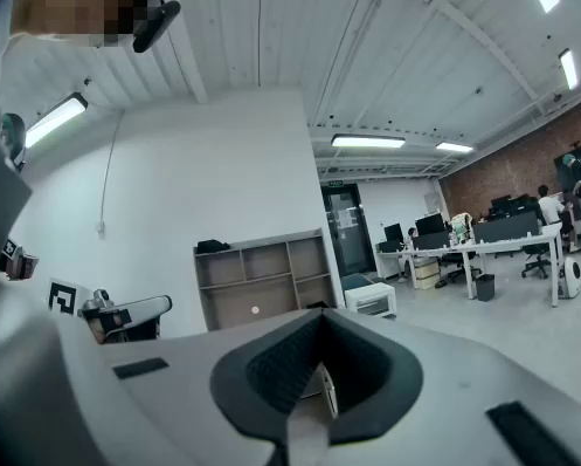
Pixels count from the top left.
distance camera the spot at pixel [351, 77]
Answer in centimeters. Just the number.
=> 142.2
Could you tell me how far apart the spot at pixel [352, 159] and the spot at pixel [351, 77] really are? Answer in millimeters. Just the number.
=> 1740
